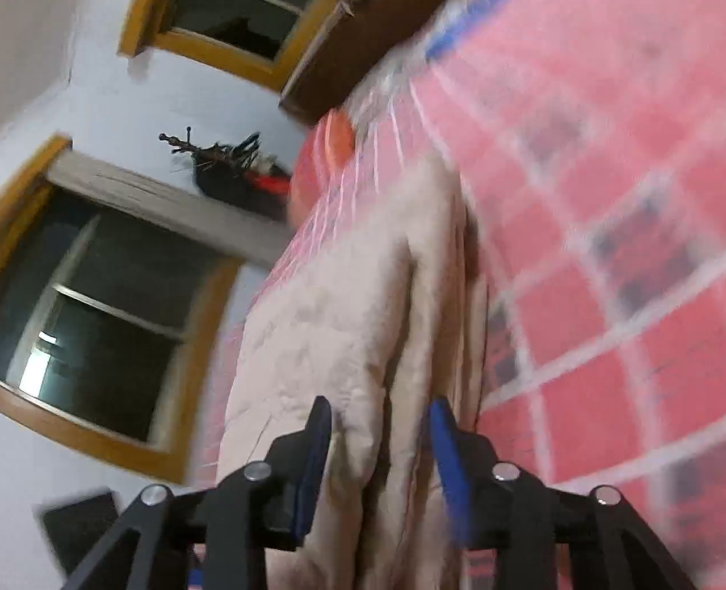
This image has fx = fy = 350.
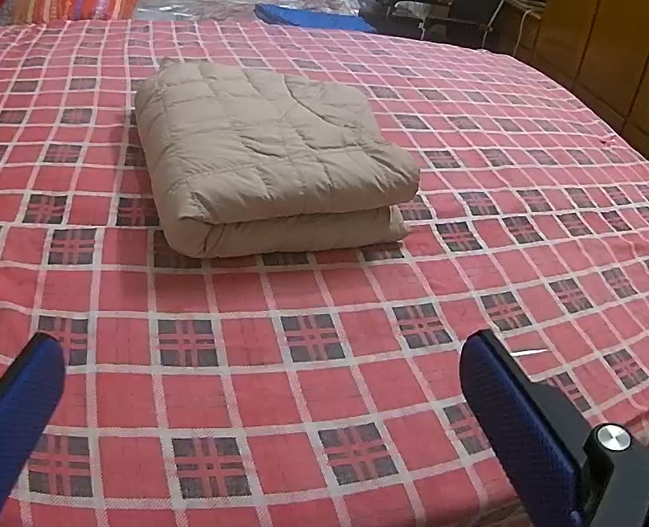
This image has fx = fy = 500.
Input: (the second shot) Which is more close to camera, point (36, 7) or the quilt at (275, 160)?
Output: The closer one is the quilt at (275, 160).
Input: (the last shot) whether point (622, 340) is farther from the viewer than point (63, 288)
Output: Yep
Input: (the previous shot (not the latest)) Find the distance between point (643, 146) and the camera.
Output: Its depth is about 115 mm.
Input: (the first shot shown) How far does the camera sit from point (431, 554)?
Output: 115 mm.
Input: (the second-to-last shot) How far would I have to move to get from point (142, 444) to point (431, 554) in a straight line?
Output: Estimated: 1998 mm.
